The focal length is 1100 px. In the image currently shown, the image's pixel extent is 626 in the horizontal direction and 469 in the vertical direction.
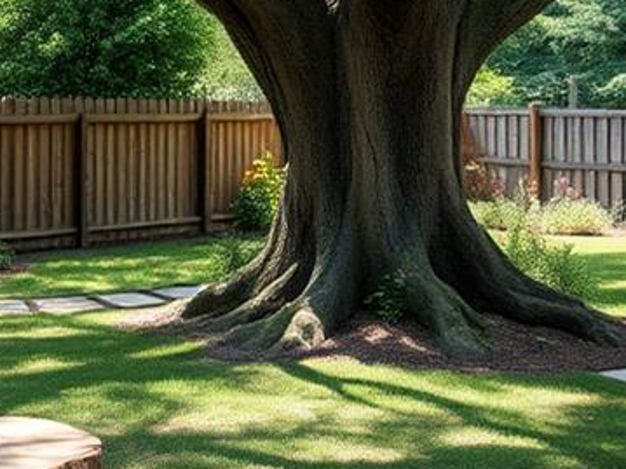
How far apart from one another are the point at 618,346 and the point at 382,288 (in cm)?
163

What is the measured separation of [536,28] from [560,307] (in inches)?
1012

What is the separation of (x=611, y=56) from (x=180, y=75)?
55.2ft

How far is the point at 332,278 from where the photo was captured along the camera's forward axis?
315 inches

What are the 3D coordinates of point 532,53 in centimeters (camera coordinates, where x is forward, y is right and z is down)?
(3370, 640, -541)

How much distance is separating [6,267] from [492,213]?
6695mm

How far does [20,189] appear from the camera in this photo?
1308 cm

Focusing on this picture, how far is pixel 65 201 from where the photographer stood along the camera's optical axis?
13.7 m

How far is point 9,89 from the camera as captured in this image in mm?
16911

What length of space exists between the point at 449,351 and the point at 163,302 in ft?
10.7

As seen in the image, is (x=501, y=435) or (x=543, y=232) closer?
(x=501, y=435)

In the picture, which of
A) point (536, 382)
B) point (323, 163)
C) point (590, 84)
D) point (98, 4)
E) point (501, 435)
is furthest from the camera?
point (590, 84)

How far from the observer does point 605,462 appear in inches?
207

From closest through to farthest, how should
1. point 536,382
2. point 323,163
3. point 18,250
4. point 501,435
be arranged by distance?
point 501,435
point 536,382
point 323,163
point 18,250

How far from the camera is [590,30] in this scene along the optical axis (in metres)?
30.2

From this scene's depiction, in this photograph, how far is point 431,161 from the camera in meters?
8.47

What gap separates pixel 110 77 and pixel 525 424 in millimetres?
11946

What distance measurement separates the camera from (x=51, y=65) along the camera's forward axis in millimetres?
16620

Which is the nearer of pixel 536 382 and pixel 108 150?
pixel 536 382

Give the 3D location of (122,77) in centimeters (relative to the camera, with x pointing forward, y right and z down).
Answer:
(1676, -294, -243)

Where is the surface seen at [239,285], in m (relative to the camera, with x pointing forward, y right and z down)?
(8.58, -0.58, 0.39)

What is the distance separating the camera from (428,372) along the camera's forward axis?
7012 mm
